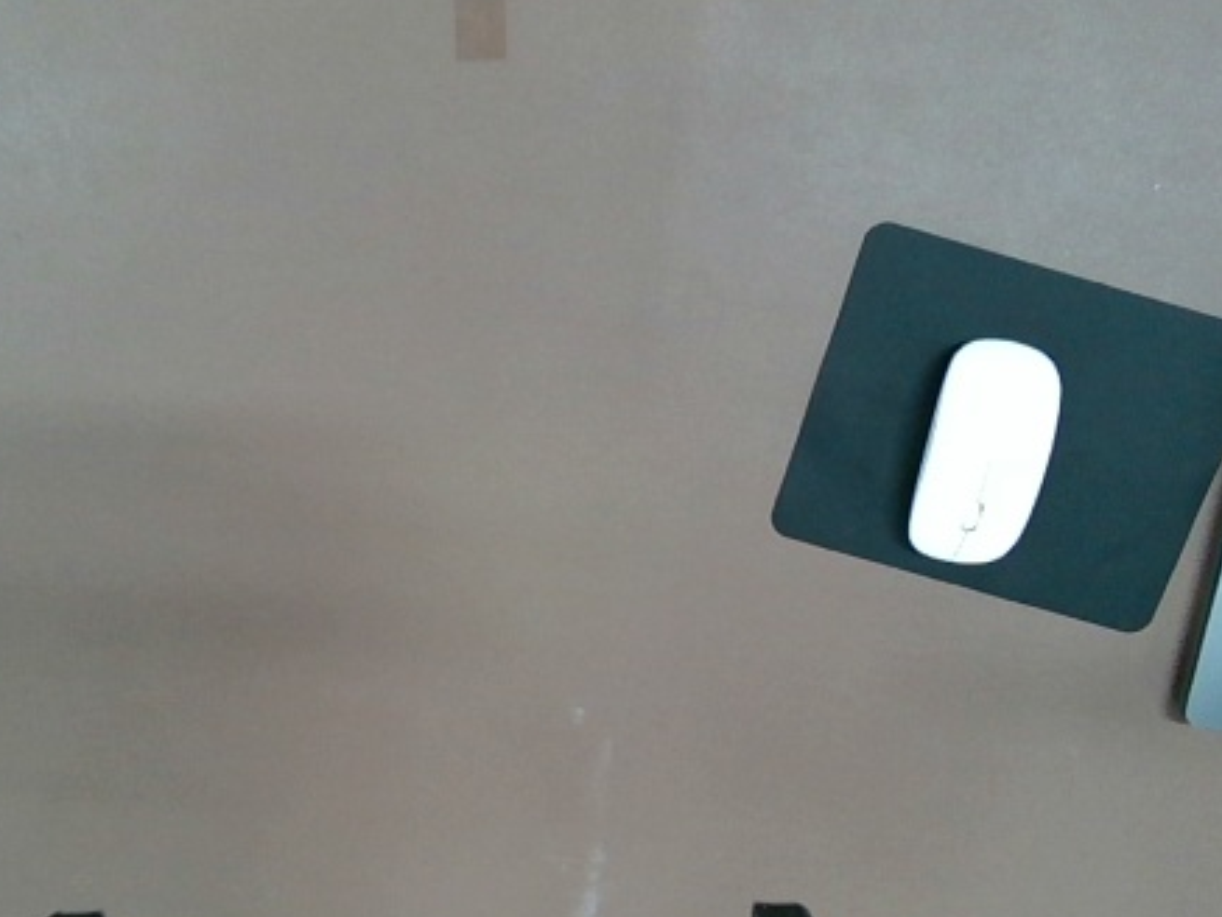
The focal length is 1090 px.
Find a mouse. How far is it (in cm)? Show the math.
Position in the image: (994, 420)
Edge pixels: (960, 562), (1015, 342)
Size in pixels = √((1015 − 960)² + (562 − 342)²) = 227 px
Real size ≈ 11.0 cm
Depth = focal length × real size / size in pixels = 1090 × 11.0 / 227 = 52.8 cm
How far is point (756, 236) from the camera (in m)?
0.527
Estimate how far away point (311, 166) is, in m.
0.530
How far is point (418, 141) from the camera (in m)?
0.524
